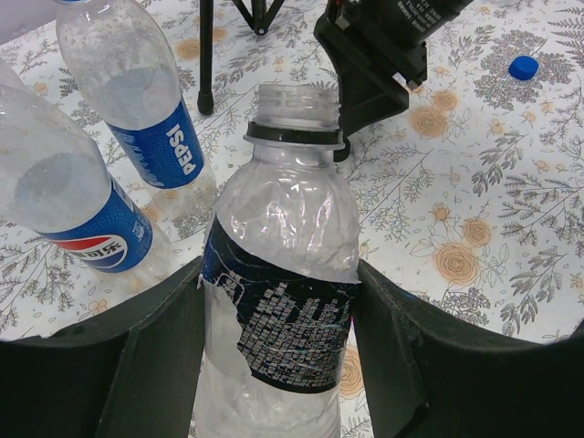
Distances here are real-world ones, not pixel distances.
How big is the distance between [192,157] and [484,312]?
28.6 centimetres

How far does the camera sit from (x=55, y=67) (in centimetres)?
45.5

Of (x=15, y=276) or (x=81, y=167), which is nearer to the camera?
(x=81, y=167)

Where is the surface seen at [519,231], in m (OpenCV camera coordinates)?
(0.233, 0.009, 0.351)

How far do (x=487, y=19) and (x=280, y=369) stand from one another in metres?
0.57

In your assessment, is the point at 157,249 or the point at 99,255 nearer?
the point at 99,255

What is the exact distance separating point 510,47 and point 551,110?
0.11 metres

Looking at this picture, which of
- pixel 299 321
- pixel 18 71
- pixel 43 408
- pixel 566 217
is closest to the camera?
pixel 43 408

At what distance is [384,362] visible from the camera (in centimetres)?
3.2

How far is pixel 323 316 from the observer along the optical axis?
0.09m

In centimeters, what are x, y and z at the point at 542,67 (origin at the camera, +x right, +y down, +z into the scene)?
(32.7, -19.7, 44.8)

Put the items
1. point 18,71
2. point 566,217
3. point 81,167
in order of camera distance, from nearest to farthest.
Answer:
1. point 81,167
2. point 566,217
3. point 18,71

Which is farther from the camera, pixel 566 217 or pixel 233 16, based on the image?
pixel 233 16

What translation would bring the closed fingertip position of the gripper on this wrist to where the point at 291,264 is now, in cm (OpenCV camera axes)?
(0.3, -0.6, -5.0)

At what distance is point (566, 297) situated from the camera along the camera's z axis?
323 millimetres

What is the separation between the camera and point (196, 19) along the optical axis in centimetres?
49.2

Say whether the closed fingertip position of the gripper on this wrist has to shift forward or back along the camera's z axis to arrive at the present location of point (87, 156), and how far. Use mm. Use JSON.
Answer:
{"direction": "forward", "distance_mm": 42}

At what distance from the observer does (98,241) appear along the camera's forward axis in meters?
0.23

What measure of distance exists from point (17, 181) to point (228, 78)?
0.32 metres

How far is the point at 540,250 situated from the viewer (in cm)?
34.2

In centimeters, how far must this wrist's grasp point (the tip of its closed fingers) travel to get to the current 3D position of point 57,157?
12.5

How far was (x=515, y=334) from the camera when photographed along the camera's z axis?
0.31 meters

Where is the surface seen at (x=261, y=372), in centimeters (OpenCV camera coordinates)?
(-0.7, 4.7, 11.0)

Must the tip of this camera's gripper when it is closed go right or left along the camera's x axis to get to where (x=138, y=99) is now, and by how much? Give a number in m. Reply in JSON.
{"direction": "left", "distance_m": 0.088}

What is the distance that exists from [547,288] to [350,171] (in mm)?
215

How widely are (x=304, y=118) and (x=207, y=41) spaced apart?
1.022 ft

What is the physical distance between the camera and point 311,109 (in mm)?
103
